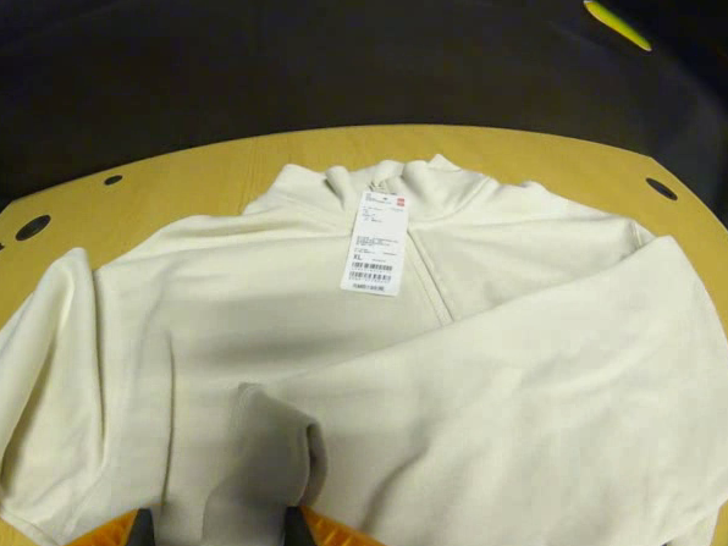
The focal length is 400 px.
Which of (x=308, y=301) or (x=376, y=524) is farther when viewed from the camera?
(x=308, y=301)

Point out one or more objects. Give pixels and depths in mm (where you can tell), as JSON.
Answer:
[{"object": "cream sweatshirt", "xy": [185, 327], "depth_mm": 226}, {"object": "white paper tag", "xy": [376, 243], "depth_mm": 287}, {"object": "counter", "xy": [722, 255]}]

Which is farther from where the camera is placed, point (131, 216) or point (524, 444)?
point (131, 216)

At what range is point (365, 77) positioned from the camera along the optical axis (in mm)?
435

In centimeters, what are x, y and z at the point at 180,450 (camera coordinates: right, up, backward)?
(-8.7, -10.0, -16.0)

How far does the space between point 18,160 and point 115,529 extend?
1.838 feet

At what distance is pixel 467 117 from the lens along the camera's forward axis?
0.51 metres

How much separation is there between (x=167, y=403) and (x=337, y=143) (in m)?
0.39

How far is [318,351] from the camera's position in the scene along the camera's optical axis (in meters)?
0.21

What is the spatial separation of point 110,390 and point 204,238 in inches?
5.95

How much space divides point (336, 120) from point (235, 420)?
0.45 meters

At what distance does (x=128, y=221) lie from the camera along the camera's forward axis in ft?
1.16

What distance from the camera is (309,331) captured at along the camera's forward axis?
0.740 ft

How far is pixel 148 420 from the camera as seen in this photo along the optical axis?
170 millimetres

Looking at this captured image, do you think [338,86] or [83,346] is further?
[338,86]

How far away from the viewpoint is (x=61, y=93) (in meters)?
0.33

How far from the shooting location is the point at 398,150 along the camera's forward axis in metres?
0.44

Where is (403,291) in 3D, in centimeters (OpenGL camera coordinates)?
(2.6, -1.2, -25.3)
